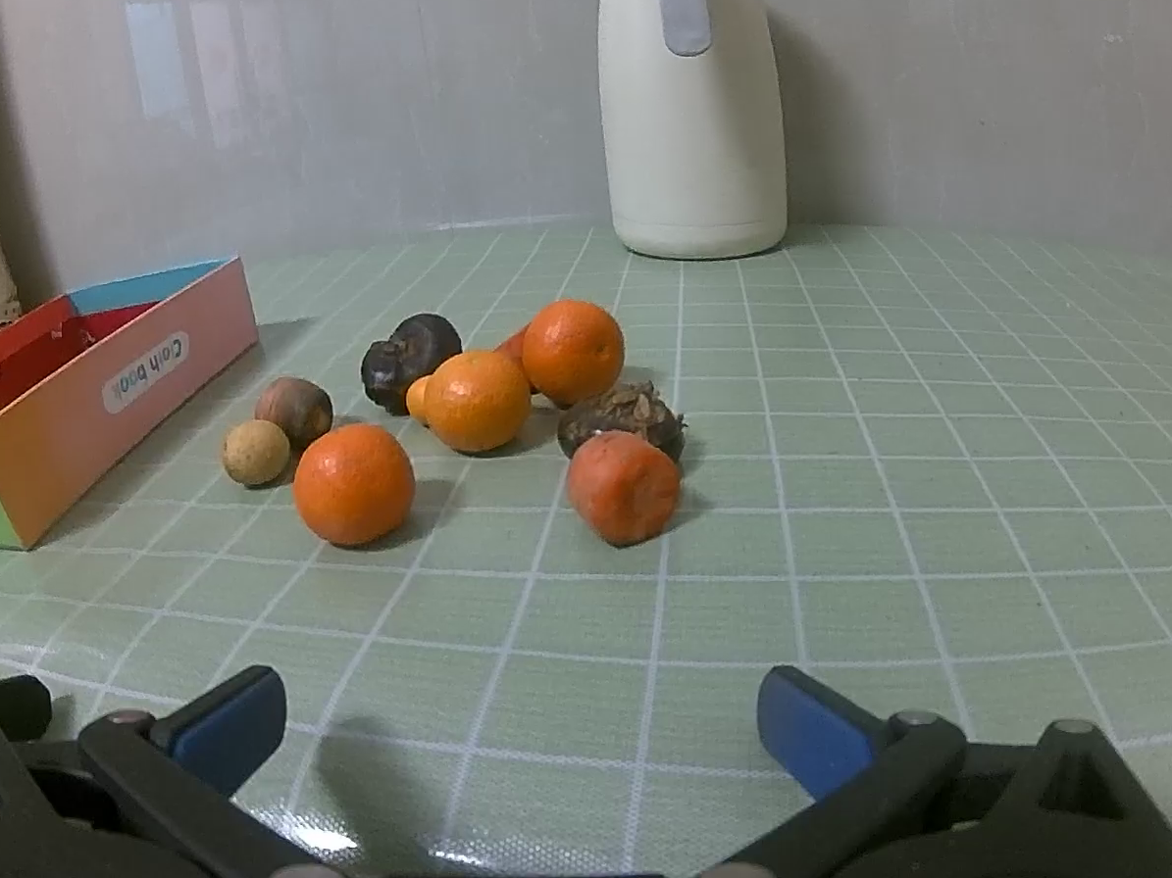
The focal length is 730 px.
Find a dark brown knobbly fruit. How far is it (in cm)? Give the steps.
Pixel: (632, 409)
Edges: (560, 418), (683, 421)
Size in pixels = sqrt((683 - 560)**2 + (421 - 418)**2) = 123 px
True size ~ 4.3 cm
Distance from the camera = focal length * true size / size in pixels = 730 * 4.3 / 123 = 25.5 cm
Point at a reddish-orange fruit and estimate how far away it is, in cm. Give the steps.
Pixel: (621, 484)
Edges: (574, 454), (668, 520)
Size in pixels = sqrt((668 - 574)**2 + (520 - 454)**2) = 115 px
True size ~ 3.5 cm
Distance from the camera = focal length * true size / size in pixels = 730 * 3.5 / 115 = 22.2 cm
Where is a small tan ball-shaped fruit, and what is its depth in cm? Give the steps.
Pixel: (256, 453)
Edges: (255, 419), (255, 486)
Size in pixels = 486 - 419 = 67 px
True size ~ 2.6 cm
Distance from the camera = focal length * true size / size in pixels = 730 * 2.6 / 67 = 28.3 cm
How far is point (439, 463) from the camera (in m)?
0.28
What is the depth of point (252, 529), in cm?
25.5
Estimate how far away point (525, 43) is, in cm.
53.1
